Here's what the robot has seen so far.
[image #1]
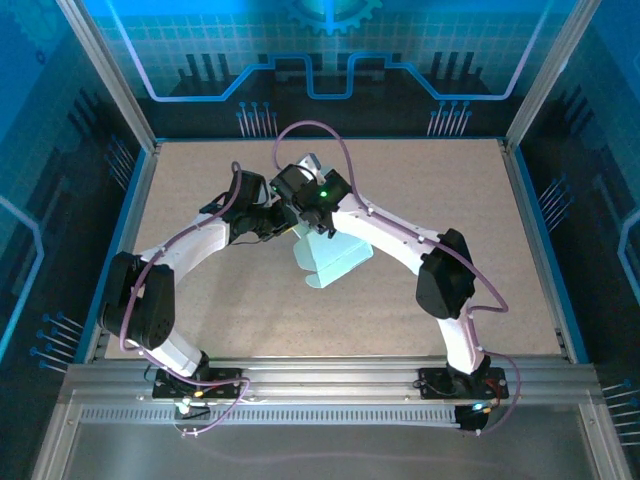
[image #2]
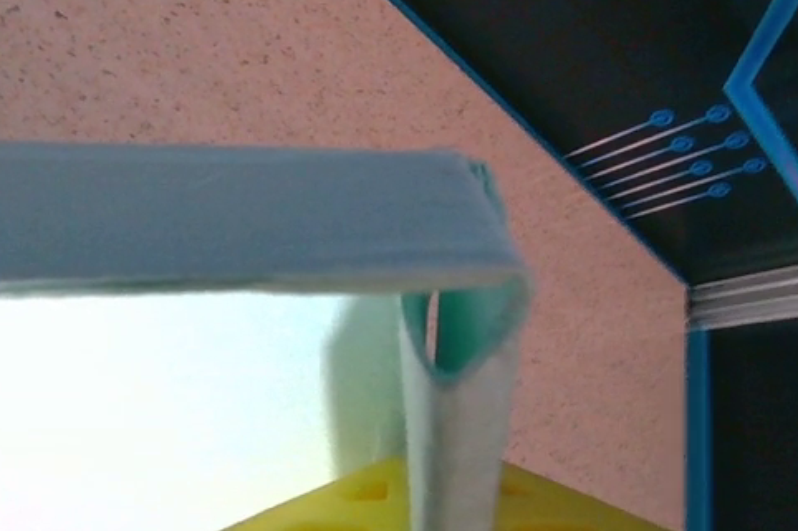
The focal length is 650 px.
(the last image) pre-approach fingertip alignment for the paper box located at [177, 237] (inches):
left: 1, up: 2
